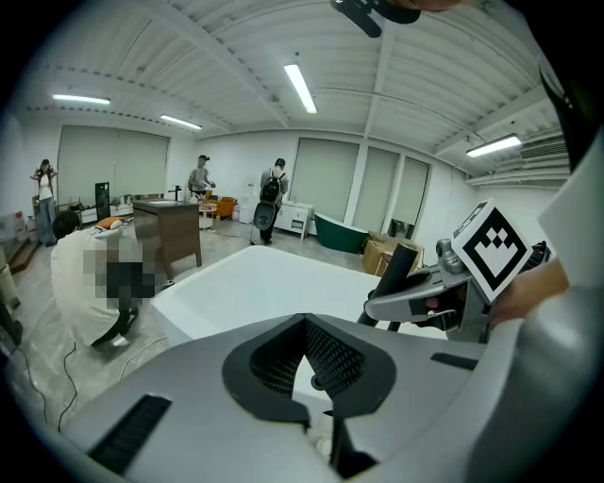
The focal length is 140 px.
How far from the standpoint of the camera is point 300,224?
3352mm

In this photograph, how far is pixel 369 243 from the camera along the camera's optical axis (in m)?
2.503

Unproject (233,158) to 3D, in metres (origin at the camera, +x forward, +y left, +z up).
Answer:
(3.823, 2.106, 2.578)

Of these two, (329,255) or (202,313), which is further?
(329,255)

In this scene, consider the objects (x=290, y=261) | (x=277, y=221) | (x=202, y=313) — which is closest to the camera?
(x=202, y=313)

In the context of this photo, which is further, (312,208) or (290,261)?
(312,208)

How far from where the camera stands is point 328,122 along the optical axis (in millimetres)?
2744

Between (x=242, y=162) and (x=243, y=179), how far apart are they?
535 millimetres

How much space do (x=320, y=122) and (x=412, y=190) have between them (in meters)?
2.796

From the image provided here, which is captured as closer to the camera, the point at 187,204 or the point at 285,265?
the point at 285,265

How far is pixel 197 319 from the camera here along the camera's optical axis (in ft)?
1.130

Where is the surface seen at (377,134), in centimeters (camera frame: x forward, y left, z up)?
(256.0, -174.1, 244.8)

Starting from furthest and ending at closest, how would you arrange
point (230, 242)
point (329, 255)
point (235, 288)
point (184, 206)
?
point (329, 255), point (230, 242), point (184, 206), point (235, 288)

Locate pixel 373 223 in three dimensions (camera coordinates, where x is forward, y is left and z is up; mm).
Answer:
(3415, -1843, 478)

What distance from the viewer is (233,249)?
2218 millimetres

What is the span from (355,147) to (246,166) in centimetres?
305.6

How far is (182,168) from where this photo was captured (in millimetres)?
3842

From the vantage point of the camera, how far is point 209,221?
9.578 feet

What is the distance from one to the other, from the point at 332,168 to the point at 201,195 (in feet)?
10.846

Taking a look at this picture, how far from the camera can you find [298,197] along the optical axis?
12.271 feet

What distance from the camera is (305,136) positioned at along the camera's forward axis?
3206mm

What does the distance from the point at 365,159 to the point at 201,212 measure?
408.8 centimetres

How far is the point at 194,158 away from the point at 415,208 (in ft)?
23.947
